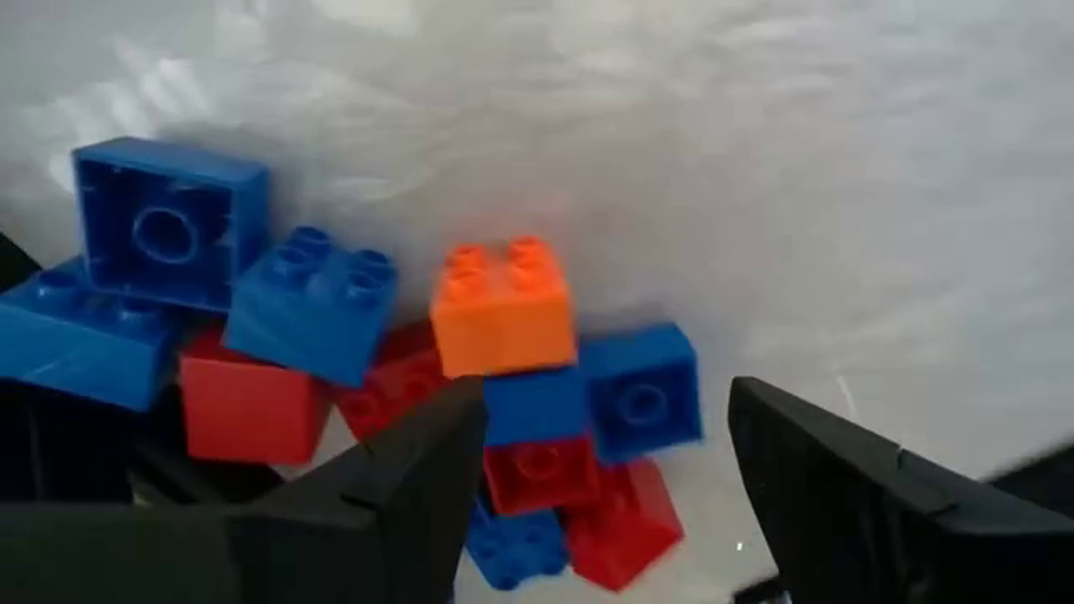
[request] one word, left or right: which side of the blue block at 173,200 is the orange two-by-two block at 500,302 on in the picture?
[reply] right
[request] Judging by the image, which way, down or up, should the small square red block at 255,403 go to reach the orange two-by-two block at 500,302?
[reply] up
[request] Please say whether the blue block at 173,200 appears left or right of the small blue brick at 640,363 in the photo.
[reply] left
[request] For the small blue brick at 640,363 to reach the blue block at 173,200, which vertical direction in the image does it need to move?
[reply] up
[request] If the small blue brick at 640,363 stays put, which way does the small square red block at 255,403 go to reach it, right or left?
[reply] right
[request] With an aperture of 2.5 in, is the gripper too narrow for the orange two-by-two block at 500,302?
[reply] no
